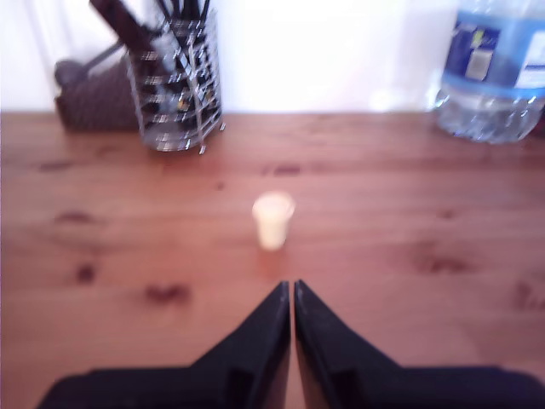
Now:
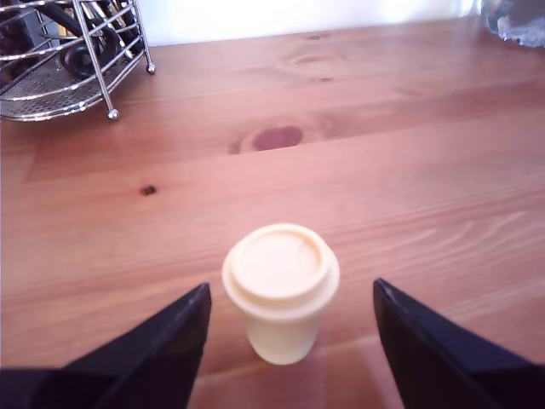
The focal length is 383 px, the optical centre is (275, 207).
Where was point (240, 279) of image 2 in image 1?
[259, 205]
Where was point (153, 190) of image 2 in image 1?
[222, 187]
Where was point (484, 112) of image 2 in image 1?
[405, 169]
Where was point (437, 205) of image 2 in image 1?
[357, 207]
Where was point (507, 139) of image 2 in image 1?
[410, 184]
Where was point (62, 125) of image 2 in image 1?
[175, 156]
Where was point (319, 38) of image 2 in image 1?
[326, 118]
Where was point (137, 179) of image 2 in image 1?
[214, 181]
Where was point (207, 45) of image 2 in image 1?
[255, 116]
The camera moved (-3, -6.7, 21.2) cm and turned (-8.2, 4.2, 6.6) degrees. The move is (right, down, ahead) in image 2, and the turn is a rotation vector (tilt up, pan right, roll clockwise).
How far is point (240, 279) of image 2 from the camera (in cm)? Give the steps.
Match in image 1: (259, 205)
Lens distortion: small
Corrected for the turn = (259, 205) rotated by (8.2, -4.2, -6.6) degrees = (227, 153)
Shift in y = 153 − 279 = -126 px
Pixels from centre = 153 − 207 = -54 px
Depth = (focal length × move down − pixels from centre × move ahead) / shift = (383 × (-6.7) − (-54) × 21.2) / (-126) = (-2566.1 − (-1144.8)) / (-126) = -1421.3 / (-126) = 11.3 cm
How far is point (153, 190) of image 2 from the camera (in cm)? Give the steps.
Match in image 1: (222, 187)
Lens distortion: small
Corrected for the turn = (222, 187) rotated by (8.2, -4.2, -6.6) degrees = (187, 139)
Shift in y = 139 − 190 = -51 px
Pixels from centre = 139 − 207 = -68 px
Depth = (focal length × move down − pixels from centre × move ahead) / shift = (383 × (-6.7) − (-68) × 21.2) / (-51) = (-2566.1 − (-1441.6)) / (-51) = -1124.5 / (-51) = 22.0 cm
